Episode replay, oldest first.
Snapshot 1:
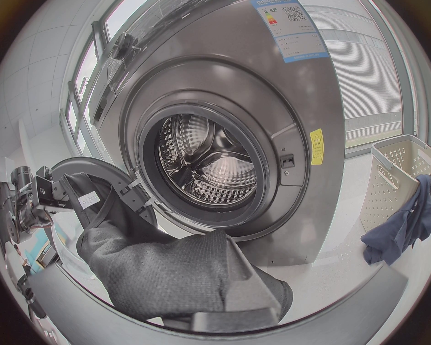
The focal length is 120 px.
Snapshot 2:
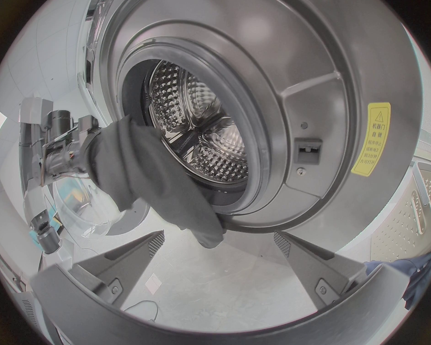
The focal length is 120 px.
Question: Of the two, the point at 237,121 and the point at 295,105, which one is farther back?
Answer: the point at 237,121

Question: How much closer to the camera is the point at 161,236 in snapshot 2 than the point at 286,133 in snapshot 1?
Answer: 0.062 metres

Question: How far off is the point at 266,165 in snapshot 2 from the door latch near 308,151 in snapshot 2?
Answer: 0.040 metres

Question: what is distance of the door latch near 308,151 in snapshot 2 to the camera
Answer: 0.079 metres

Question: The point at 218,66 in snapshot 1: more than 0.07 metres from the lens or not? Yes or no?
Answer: yes

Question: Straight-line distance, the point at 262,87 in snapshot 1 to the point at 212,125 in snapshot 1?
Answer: 0.346 metres

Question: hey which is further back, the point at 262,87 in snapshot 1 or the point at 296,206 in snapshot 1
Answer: the point at 296,206 in snapshot 1

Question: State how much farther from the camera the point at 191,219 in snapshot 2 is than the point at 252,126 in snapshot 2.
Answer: 0.109 metres

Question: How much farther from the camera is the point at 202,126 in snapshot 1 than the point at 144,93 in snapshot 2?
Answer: 0.285 metres

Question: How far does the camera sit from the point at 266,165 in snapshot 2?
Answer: 0.108 metres

